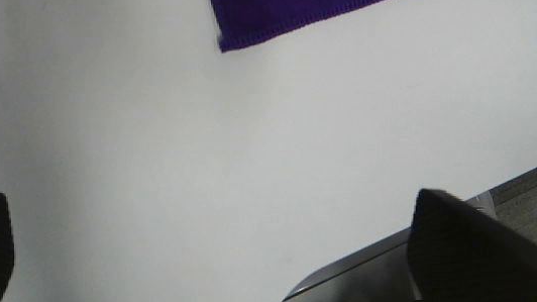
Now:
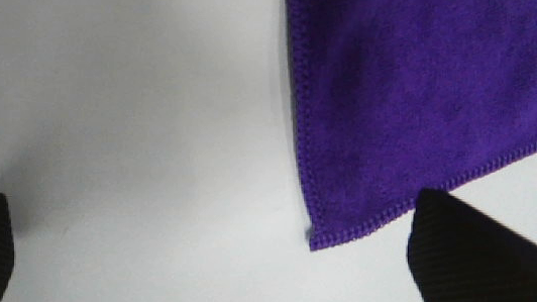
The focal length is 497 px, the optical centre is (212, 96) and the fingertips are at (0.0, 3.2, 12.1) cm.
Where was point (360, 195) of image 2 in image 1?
[254, 10]
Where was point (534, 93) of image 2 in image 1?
out of view
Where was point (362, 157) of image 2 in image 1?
out of view
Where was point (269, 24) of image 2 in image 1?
out of view
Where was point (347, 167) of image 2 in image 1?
out of view
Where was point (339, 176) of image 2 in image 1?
out of view
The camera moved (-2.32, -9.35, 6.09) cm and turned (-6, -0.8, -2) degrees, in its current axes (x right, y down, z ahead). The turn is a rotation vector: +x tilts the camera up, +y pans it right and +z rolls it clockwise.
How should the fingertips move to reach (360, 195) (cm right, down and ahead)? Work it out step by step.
Same point in image 1: (254, 10)
Lens distortion: small
With the camera's turn undone = (254, 10) rotated by (6, 0.8, 2) degrees = (266, -43)
Shift in y = -43 - 195 = -238 px
Pixels from centre = -43 - 96 = -139 px
Depth = (focal length · move down - pixels from centre · move ahead) / shift = (497 · (-9.35) - (-139) · 6.09) / (-238) = (-4646.95 - (-846.51)) / (-238) = -3800.44 / (-238) = 16.0 cm
Right of the camera = (x - centre x) · depth / focal length = (360 - 212) · 16.0 / 497 = 4.8 cm
Down from the camera = (y - centre y) · depth / focal length = (195 - 96) · 16.0 / 497 = 3.2 cm
Offset = (right, down, depth) - fingertips = (4.8, 3.2, 16.0) - (0.0, 3.2, 12.1) = (4.8, 0.0, 3.9) cm
Between the fingers? no
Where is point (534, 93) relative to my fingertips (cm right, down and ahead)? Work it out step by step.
Same point in image 1: out of view, so can't triangulate
Depth by eye ≈ 17.1 cm
Right of the camera = (x - centre x) · depth / focal length = (534 - 212) · 17.1 / 497 = 11.1 cm
Down from the camera = (y - centre y) · depth / focal length = (93 - 96) · 17.1 / 497 = -0.1 cm
Offset = (right, down, depth) - fingertips = (11.1, -0.1, 17.1) - (0.0, 3.2, 12.1) = (11.1, -3.3, 5.0) cm
Between the fingers? no
